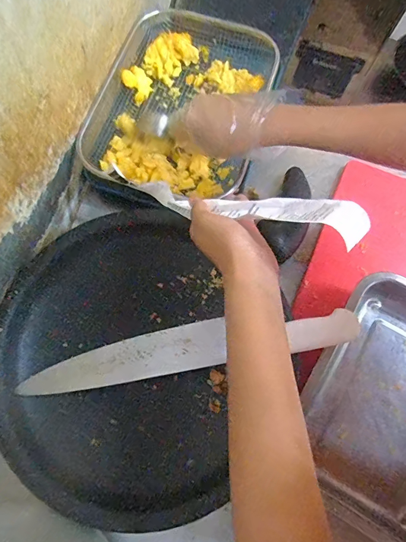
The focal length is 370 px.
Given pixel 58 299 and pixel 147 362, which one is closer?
pixel 147 362

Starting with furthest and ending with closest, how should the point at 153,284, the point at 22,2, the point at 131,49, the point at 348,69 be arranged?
the point at 348,69, the point at 131,49, the point at 153,284, the point at 22,2

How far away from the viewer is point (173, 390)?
425 millimetres

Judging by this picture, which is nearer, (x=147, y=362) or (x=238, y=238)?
(x=238, y=238)

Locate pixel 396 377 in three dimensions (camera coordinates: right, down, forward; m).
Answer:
(0.233, 0.128, 0.448)

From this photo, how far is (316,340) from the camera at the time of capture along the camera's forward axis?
0.389 m

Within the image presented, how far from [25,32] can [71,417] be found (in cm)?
37.7

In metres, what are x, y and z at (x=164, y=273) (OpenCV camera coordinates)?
(-0.048, 0.003, 0.458)

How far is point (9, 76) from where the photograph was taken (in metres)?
0.318

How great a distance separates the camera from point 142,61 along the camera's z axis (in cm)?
54.8

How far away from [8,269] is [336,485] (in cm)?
44.1

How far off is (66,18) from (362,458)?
1.854 feet

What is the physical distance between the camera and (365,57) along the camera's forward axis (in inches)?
40.30

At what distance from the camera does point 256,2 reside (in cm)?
88.1

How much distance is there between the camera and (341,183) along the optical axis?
1.715 ft

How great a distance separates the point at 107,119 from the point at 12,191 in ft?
0.659

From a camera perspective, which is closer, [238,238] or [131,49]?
[238,238]

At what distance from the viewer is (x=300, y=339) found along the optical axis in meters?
0.391

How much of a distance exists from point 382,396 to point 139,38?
57.5 centimetres

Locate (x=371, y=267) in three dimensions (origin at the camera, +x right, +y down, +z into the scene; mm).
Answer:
(220, -4, 484)

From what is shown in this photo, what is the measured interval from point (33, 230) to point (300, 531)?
1.283 ft

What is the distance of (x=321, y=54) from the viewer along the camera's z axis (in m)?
1.044

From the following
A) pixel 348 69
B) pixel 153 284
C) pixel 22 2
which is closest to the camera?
pixel 22 2
